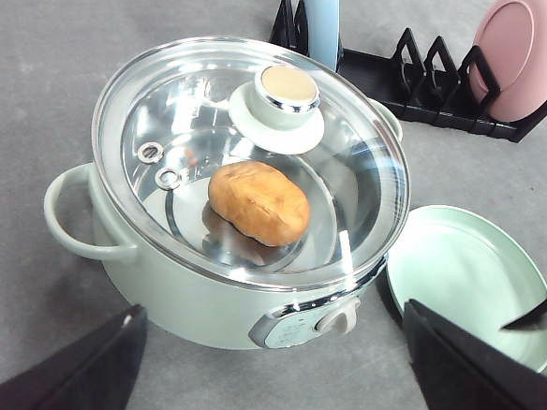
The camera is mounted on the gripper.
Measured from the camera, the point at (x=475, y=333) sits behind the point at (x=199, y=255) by 183 mm.
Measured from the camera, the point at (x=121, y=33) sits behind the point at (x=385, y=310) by 138 mm.
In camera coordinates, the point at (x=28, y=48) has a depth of 515 mm.
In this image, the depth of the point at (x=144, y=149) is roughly 364 mm.
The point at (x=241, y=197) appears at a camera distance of 351 mm.
